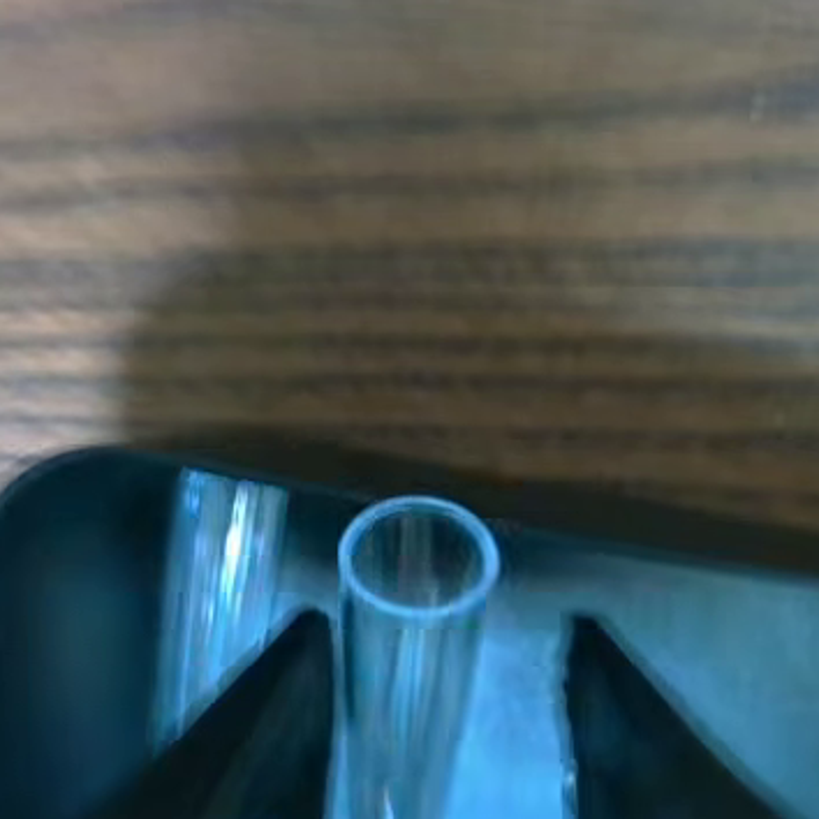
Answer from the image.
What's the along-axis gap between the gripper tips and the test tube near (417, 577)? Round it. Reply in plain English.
Estimated 3 cm.
